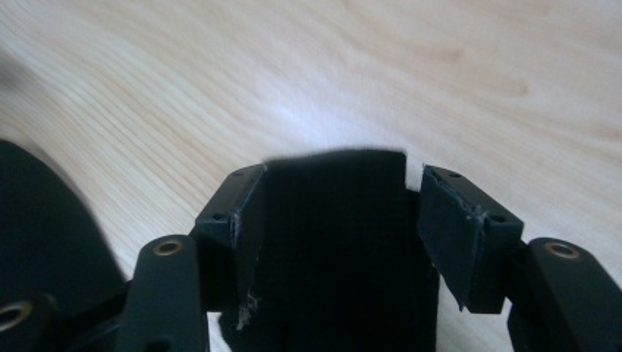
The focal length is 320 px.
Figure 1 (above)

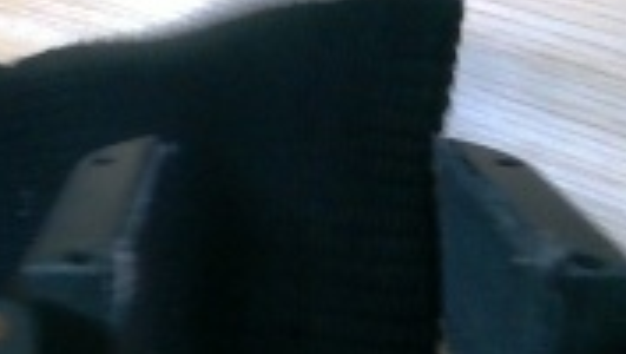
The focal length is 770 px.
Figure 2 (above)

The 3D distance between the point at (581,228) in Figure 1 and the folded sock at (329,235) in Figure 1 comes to 11.8cm.
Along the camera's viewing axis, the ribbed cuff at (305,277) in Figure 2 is 10.8cm out.
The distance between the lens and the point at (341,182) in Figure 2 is 11.4cm.
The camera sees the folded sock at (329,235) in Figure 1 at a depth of 15.0cm.
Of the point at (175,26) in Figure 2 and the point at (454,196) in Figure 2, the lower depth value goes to the point at (454,196) in Figure 2.
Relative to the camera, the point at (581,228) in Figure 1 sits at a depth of 14.8cm.
